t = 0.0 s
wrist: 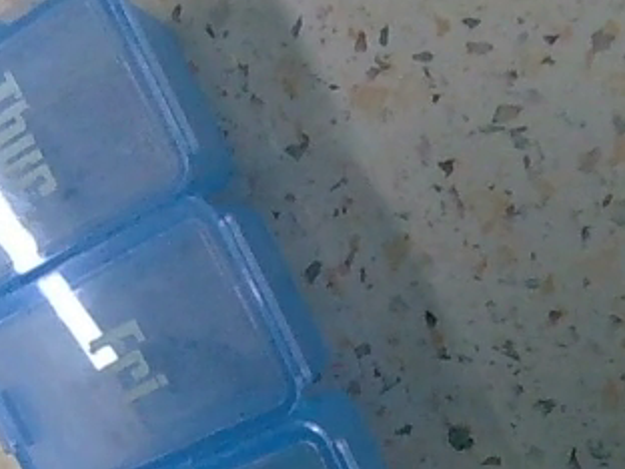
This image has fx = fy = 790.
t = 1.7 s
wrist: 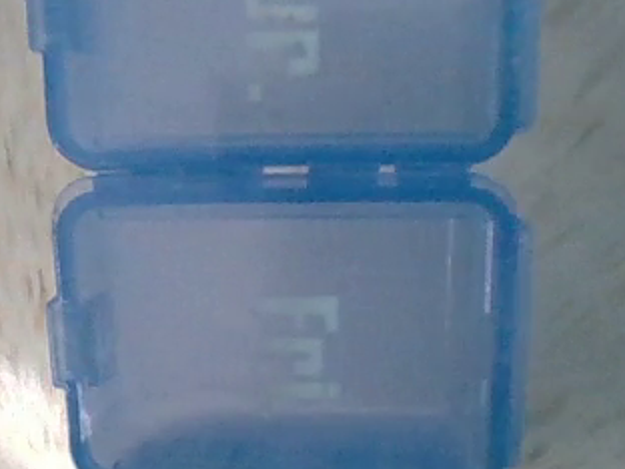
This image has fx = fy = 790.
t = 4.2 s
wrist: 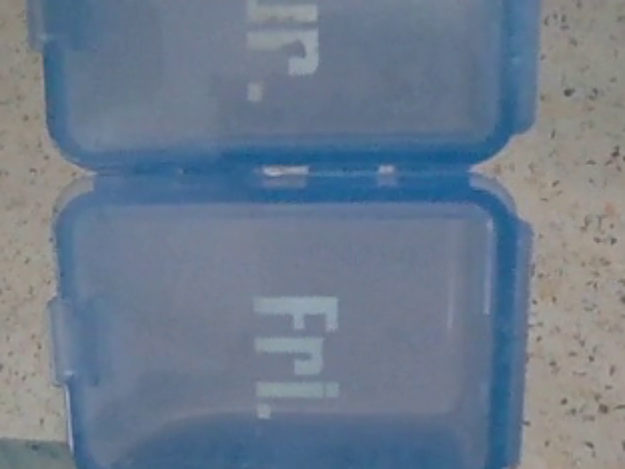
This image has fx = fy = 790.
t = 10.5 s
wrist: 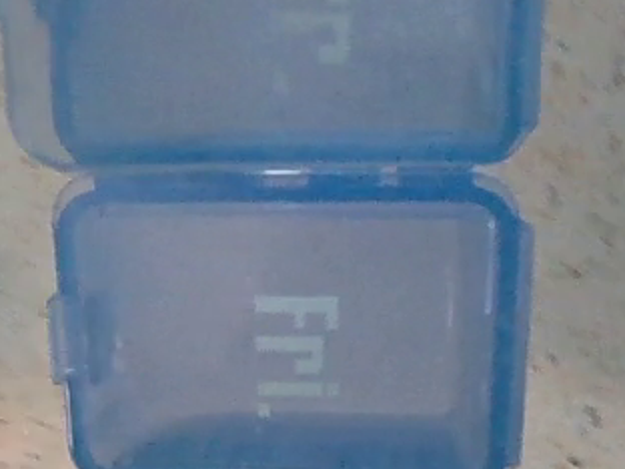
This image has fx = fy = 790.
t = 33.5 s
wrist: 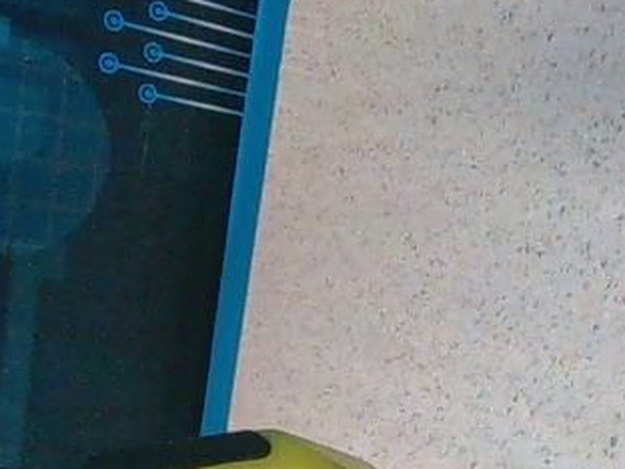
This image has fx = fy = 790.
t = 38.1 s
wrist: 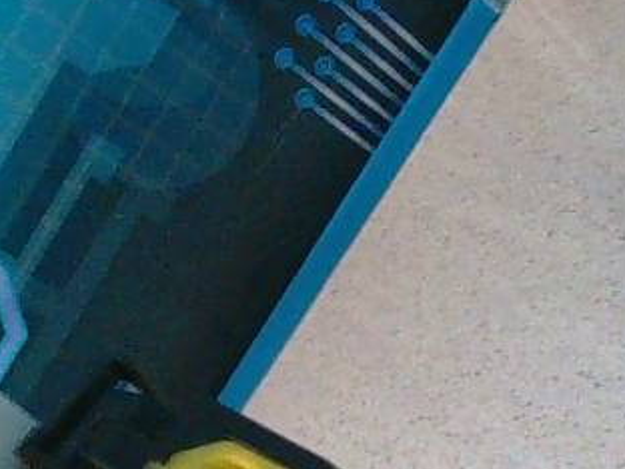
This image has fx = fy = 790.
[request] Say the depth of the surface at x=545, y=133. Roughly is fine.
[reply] 0.61 meters.
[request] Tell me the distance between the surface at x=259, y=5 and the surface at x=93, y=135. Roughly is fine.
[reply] 0.19 meters.
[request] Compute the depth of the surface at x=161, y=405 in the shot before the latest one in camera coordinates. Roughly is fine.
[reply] 0.74 meters.
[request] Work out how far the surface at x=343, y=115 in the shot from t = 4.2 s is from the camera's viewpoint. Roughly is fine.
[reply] 0.06 meters.
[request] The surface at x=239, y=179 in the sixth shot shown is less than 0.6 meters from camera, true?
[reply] No.
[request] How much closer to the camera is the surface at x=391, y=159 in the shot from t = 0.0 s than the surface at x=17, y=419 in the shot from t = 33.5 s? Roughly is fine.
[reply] 0.57 meters.
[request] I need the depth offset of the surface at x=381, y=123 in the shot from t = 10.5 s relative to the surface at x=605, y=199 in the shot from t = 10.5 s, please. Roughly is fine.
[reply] -0.11 meters.
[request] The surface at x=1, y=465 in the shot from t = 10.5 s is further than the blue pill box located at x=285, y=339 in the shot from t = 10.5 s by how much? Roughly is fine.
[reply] 0.17 meters.
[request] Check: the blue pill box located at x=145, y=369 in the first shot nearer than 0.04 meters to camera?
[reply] No.
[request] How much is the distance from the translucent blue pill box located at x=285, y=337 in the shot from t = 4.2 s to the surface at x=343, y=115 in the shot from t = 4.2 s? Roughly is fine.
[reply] 0.02 meters.
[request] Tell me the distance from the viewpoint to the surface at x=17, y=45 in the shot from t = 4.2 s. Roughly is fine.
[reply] 0.43 meters.
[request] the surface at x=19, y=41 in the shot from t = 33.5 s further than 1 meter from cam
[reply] No.
